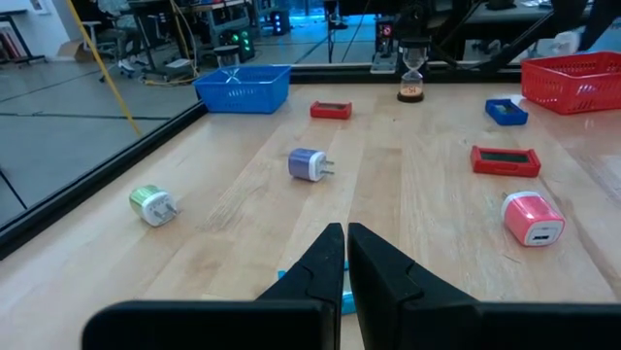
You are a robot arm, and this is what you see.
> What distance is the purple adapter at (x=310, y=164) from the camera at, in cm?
~33.9 cm.
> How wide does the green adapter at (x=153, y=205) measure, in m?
~0.043 m.
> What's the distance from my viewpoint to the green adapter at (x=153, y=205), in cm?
~29.7 cm.
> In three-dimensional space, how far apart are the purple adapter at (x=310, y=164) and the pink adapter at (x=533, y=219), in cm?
~20.4 cm.
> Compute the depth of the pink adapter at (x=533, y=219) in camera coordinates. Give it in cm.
~23.7 cm.
